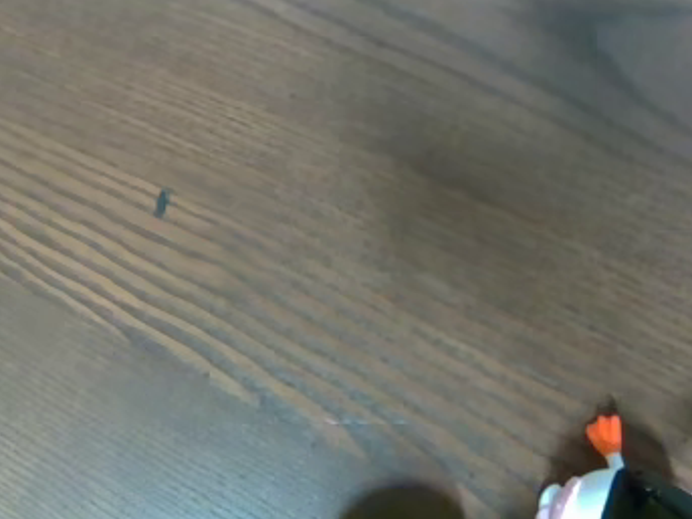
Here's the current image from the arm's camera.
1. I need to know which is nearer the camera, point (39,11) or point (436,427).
point (436,427)
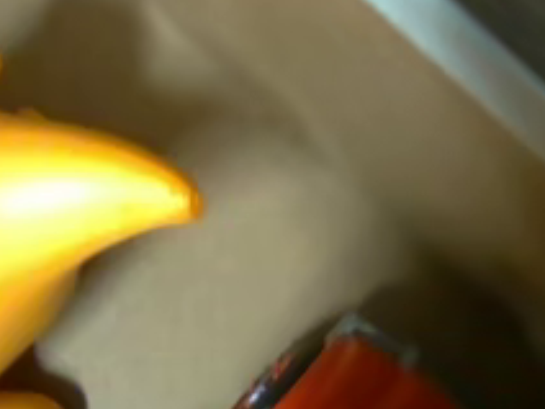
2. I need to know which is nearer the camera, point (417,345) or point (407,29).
point (407,29)
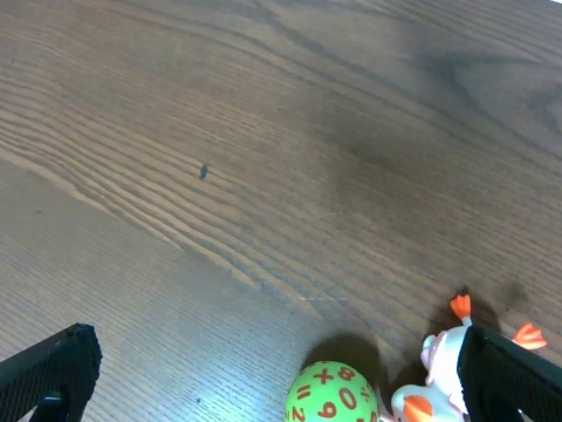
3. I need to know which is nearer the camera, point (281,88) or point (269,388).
point (269,388)
